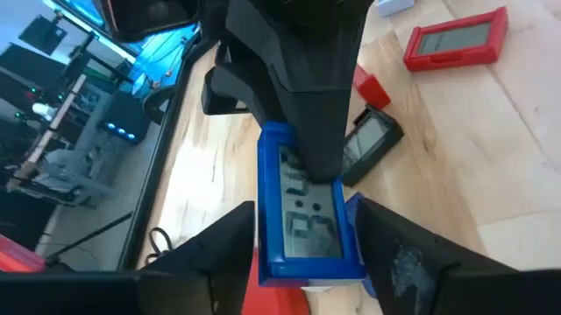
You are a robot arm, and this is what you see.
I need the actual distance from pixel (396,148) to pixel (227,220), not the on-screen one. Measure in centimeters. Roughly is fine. 17
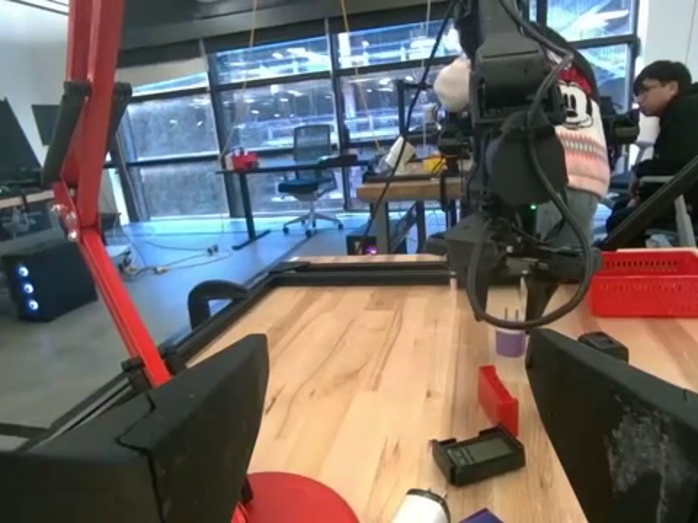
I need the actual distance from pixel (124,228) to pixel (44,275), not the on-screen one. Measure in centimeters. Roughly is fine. 191
